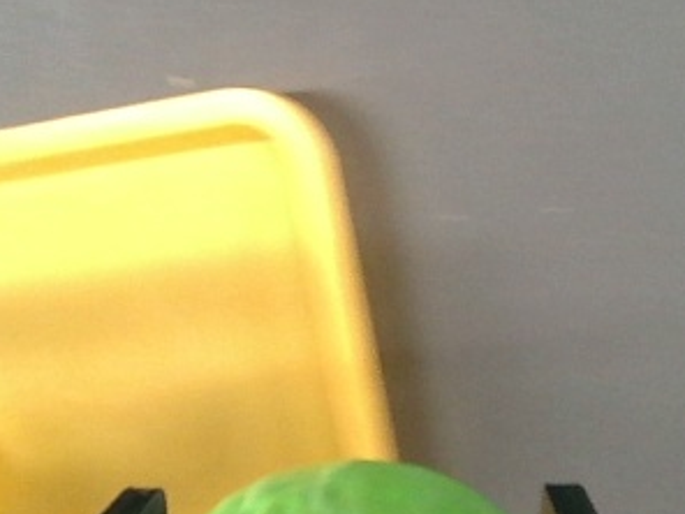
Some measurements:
Q: How much distance separates the camera from the spot at pixel (575, 464) in meters? Round it. Reply in plain English.
A: The spot at pixel (575, 464) is at a depth of 0.38 m.
Q: Estimate the camera's range to the tray at (89, 285). [meters] Round it. Reply in plain English.
A: Judging by eye, the tray at (89, 285) is 0.43 m from the camera.
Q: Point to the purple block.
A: There isn't a purple block in this view.
Q: how far is the spot at pixel (373, 103) from the spot at pixel (165, 140) in real life
[meters] Round it. Reply in plain English.
A: Straight-line distance, the spot at pixel (165, 140) to the spot at pixel (373, 103): 0.10 m.
